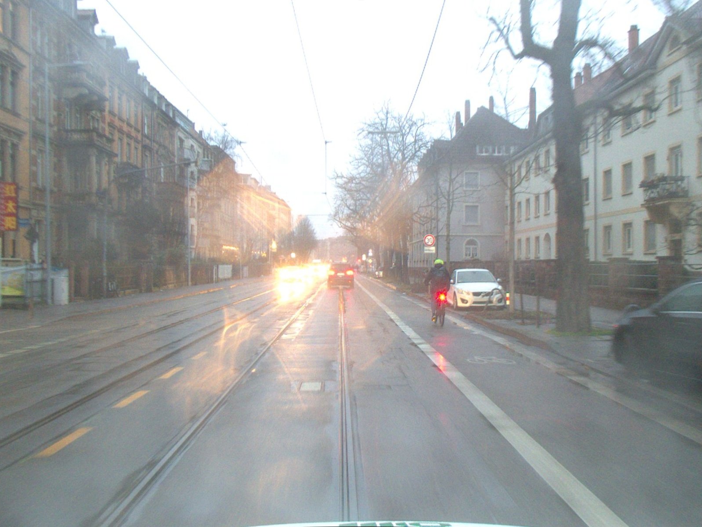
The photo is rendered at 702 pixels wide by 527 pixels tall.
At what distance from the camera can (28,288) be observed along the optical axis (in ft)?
82.8

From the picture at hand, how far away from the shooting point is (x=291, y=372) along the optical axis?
1089cm

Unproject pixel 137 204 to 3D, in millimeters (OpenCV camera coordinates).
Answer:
(-17417, -4589, 58107)

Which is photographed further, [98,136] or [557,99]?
[98,136]

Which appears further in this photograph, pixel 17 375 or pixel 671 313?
pixel 17 375

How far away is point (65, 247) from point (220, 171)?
28237mm

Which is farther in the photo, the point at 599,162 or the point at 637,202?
the point at 599,162

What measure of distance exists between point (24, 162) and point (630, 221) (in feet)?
105

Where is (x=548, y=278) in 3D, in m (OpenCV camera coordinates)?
(8.55, 0.63, 30.58)

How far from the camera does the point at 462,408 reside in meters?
7.99

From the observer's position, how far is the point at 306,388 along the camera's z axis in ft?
31.0

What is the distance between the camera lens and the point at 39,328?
20.5 metres

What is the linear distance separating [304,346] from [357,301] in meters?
22.8

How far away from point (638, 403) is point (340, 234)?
2940cm

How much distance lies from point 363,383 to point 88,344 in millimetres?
7924

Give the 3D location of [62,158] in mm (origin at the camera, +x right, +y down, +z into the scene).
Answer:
(-17525, -6045, 43165)

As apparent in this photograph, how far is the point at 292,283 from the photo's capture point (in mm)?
67010

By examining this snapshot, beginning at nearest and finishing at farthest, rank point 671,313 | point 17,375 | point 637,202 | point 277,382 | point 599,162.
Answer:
point 671,313 → point 277,382 → point 17,375 → point 637,202 → point 599,162

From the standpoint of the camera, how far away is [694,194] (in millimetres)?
29998

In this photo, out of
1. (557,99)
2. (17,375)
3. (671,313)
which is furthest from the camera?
(557,99)

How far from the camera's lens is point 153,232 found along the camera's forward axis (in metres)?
56.6

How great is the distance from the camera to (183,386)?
31.3ft

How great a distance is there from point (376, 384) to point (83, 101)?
1613 inches
